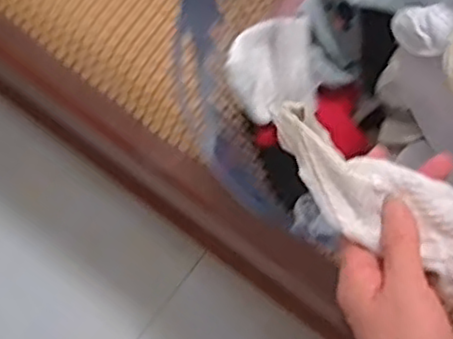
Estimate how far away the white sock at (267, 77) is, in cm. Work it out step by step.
Edge pixels: (269, 18), (269, 123)
Actual span ~ 9.5 cm
Apparent span = 123 - 18 = 105 px
Focal length ~ 680 px
Depth = focal length * actual span / apparent span = 680 * 9.5 / 105 = 61.5 cm
